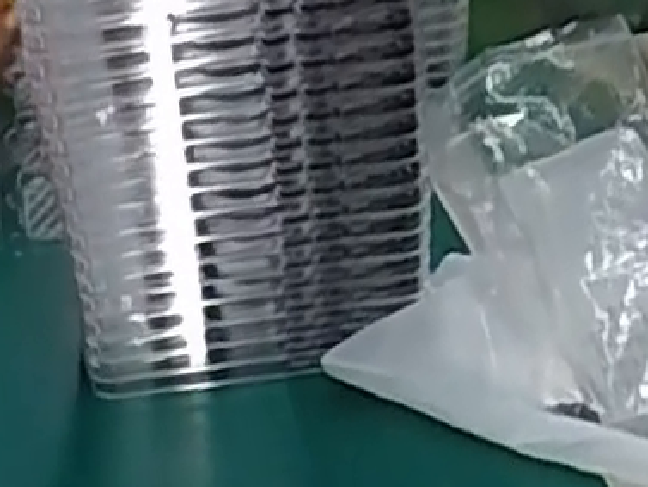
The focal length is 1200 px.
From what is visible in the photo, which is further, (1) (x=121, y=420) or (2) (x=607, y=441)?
(1) (x=121, y=420)

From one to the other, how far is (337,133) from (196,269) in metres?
0.092

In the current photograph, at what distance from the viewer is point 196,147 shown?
51.7cm

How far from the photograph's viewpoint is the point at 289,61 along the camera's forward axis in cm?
49.4

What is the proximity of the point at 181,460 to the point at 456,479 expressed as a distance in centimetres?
13.5

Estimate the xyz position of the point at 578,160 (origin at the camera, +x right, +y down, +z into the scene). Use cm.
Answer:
(12.8, -4.2, 61.7)

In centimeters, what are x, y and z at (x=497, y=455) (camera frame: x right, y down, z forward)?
(7.6, 9.3, 53.9)

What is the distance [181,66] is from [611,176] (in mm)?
226

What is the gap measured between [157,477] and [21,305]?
12.8 cm

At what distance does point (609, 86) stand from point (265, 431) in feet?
0.840

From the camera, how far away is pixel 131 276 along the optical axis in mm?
538

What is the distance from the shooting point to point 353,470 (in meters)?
0.586

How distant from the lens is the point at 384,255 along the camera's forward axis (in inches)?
21.86

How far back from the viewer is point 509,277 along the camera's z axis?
1.923ft

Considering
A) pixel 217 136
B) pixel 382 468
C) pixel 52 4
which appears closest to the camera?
pixel 52 4

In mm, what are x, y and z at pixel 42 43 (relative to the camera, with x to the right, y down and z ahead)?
(-112, -80, 468)

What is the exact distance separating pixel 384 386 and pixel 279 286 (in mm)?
65

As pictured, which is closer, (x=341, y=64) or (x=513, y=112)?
(x=341, y=64)

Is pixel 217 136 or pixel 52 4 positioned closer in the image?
pixel 52 4

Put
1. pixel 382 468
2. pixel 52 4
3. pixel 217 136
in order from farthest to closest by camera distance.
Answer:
1. pixel 382 468
2. pixel 217 136
3. pixel 52 4

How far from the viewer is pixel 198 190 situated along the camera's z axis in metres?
0.523

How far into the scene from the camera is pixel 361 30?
49.5 cm

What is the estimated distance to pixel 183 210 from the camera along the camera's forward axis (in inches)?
20.89
